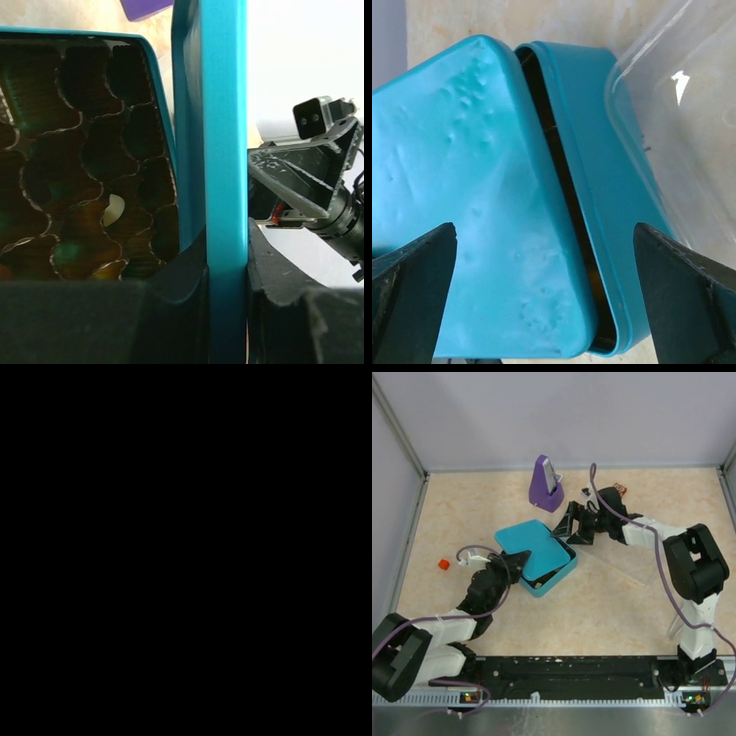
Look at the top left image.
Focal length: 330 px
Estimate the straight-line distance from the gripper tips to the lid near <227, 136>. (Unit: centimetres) About 7.1 centimetres from the lid near <227, 136>.
